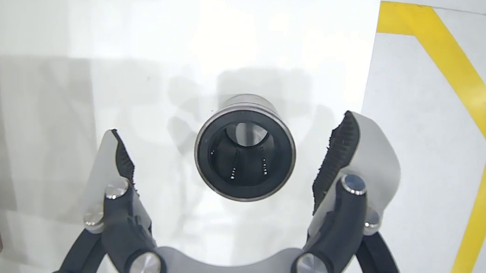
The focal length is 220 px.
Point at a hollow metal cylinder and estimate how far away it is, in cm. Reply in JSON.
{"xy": [253, 133], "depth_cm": 17.3}
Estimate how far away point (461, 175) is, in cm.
72.7
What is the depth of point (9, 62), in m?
0.186
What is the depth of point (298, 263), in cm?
5.7
